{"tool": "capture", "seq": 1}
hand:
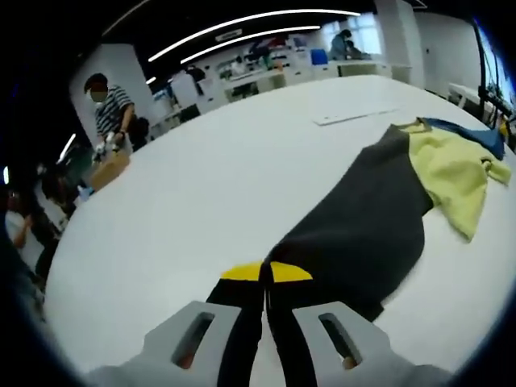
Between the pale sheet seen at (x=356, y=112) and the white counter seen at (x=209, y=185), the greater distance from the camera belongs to the pale sheet.
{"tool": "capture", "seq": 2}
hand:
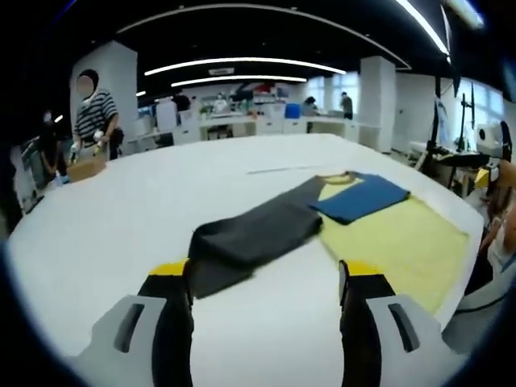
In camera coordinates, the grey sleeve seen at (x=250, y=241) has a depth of 0.252 m.
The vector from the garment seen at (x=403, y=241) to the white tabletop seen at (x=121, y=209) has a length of 0.637 m.
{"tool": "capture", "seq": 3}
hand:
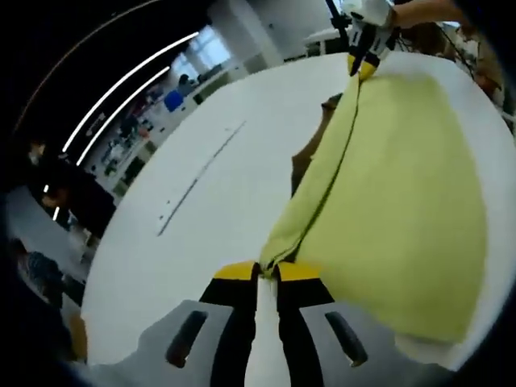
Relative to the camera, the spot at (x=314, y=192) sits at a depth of 0.148 m.
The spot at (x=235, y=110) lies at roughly 0.430 m from the camera.
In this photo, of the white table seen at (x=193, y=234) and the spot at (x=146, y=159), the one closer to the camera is the white table seen at (x=193, y=234).
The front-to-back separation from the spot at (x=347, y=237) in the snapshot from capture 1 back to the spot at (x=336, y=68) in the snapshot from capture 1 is 1.634 m.
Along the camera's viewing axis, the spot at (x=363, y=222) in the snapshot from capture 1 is 0.156 m out.
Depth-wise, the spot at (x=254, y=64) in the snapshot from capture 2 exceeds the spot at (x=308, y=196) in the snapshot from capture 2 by 4.484 m.
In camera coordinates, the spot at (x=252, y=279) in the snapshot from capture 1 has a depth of 0.084 m.
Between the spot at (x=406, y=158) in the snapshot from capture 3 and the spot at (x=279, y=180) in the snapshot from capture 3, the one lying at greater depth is the spot at (x=279, y=180) in the snapshot from capture 3.
